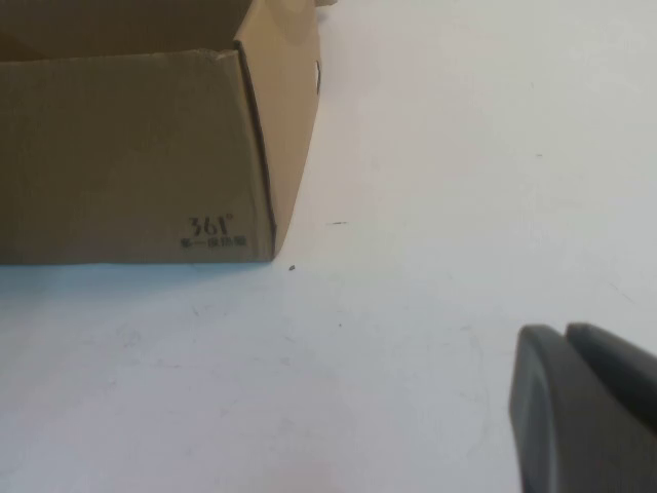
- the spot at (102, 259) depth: 35.5 cm
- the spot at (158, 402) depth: 28.1 cm
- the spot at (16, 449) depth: 26.9 cm
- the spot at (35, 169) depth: 31.6 cm
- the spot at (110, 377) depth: 29.5 cm
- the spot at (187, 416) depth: 27.3 cm
